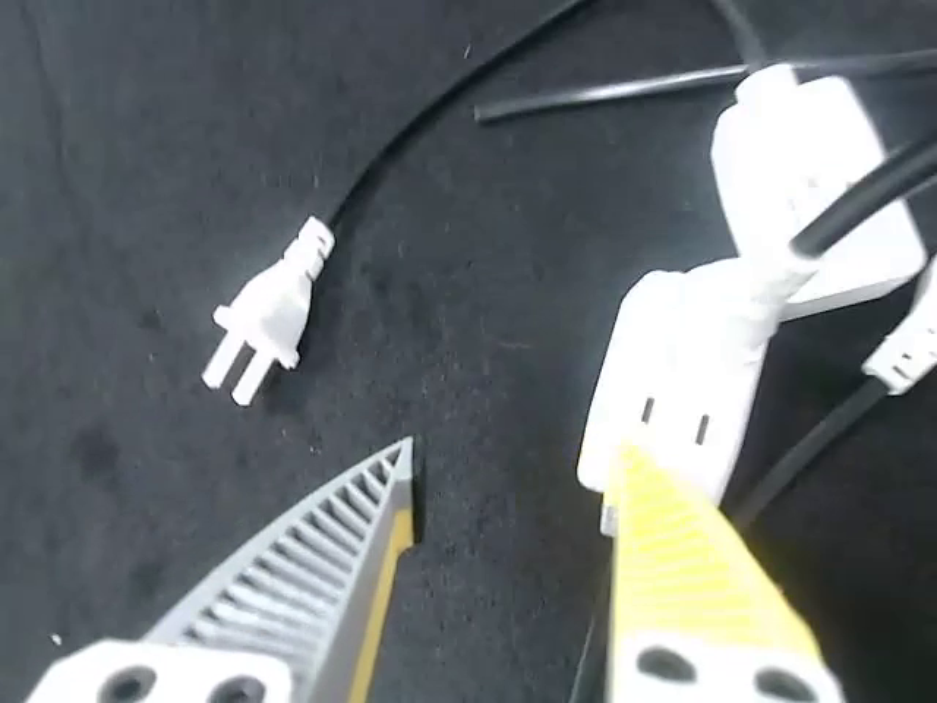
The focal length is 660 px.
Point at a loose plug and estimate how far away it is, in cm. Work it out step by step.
Position in the image: (265, 314)
Edge pixels: (246, 285), (299, 340)
Apparent size = √((299 − 246)² + (340 − 285)²) = 76 px
True size ≈ 2.0 cm
Depth = focal length × true size ÷ apparent size = 660 × 2.0 ÷ 76 = 17.4 cm
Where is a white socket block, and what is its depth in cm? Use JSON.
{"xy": [674, 381], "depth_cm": 14.4}
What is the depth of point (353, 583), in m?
0.090
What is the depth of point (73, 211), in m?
0.208
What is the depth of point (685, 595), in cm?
8.5
